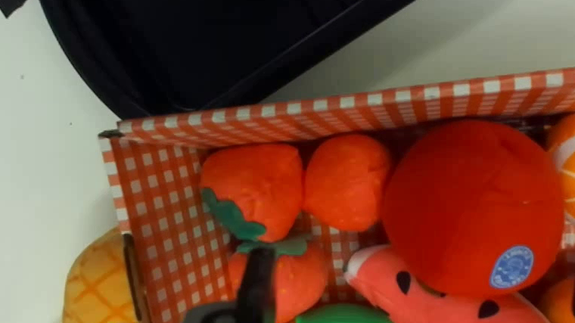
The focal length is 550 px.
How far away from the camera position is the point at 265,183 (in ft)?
0.86

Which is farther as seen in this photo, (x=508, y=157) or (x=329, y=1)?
(x=329, y=1)

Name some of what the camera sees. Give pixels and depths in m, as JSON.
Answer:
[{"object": "big red-orange plush toy", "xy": [470, 204], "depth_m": 0.218}]

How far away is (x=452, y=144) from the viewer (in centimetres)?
23.4

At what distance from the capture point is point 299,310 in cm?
27.5

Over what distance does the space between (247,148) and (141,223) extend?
2.39 inches

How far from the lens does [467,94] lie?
7.54 inches

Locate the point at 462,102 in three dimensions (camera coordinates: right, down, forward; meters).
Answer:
(0.066, -0.022, 0.208)

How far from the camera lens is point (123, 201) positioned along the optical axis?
24.5 centimetres

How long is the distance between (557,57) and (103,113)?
0.870 ft

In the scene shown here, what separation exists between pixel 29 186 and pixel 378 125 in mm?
252

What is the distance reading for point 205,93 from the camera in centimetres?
33.4

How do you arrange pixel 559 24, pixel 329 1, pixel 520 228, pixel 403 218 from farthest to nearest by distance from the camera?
pixel 329 1 → pixel 559 24 → pixel 403 218 → pixel 520 228

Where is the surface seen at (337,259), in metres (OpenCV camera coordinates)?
(0.026, 0.052, 0.291)

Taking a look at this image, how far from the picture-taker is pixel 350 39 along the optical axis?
10.78 inches

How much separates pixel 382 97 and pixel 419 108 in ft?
0.07

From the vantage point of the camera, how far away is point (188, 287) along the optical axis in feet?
0.89

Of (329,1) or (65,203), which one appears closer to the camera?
(329,1)
